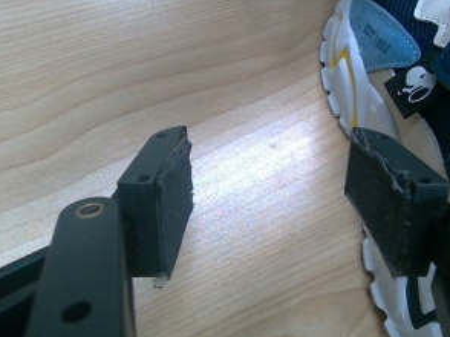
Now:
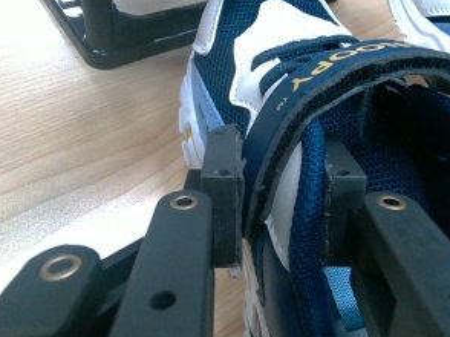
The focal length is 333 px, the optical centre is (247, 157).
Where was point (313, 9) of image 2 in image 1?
out of view
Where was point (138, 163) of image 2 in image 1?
[272, 71]
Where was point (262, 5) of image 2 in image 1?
out of view
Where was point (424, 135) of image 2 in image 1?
out of view
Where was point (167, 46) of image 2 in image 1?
out of view
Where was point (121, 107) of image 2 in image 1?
[254, 14]
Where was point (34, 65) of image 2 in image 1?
out of view
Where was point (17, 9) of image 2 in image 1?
out of view
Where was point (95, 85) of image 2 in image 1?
out of view
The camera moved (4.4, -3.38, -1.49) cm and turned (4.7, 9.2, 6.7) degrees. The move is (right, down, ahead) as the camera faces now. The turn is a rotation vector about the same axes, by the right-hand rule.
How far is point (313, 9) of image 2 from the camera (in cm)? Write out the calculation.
In image 1: out of view, so can't triangulate
Estimated depth: about 15.2 cm
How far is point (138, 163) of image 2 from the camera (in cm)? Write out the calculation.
In image 1: (272, 71)
Lens distortion: small
Without the rotation = (272, 71) rotated by (-4.7, -9.2, -6.7) degrees = (210, 100)
Parallax in x = 210 - 138 = 72 px
Pixels from centre = 210 - 247 = -37 px
Depth = (focal length * move right - pixels from centre * move ahead) / parallax = (333 * 4.4 - (-37) * (-1.49)) / 72 = (1465.2 - 55.13) / 72 = 1410.07 / 72 = 19.6 cm
